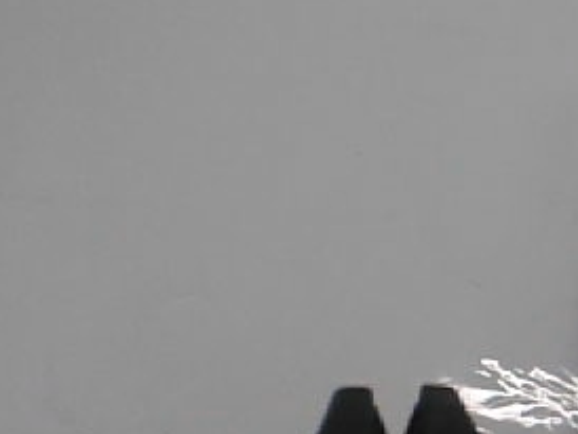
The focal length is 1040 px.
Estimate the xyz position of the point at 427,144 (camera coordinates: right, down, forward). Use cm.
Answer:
(5.0, -2.6, 37.1)

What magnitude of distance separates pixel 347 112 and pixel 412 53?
3.4 cm

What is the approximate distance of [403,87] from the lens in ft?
1.24

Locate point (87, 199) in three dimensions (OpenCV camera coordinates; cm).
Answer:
(-7.0, -0.7, 37.6)

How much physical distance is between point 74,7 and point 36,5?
0.046 feet

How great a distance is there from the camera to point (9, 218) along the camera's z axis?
0.38 meters

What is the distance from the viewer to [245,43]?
0.39 meters

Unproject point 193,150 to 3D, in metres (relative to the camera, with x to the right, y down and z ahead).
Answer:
(-0.034, -0.024, 0.378)

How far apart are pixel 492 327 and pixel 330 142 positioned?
8.8 centimetres

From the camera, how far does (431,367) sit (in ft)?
1.16

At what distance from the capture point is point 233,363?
358 mm

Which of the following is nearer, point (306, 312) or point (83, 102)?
point (306, 312)

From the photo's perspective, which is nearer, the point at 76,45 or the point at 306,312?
the point at 306,312

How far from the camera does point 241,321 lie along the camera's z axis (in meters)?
0.36

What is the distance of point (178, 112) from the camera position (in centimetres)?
38.2

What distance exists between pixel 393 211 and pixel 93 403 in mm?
119

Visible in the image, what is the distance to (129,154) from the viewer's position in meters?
0.38

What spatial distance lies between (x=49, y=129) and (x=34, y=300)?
6.2cm

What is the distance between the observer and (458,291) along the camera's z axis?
0.36m

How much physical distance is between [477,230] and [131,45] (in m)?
0.14

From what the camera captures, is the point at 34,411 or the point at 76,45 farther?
the point at 76,45
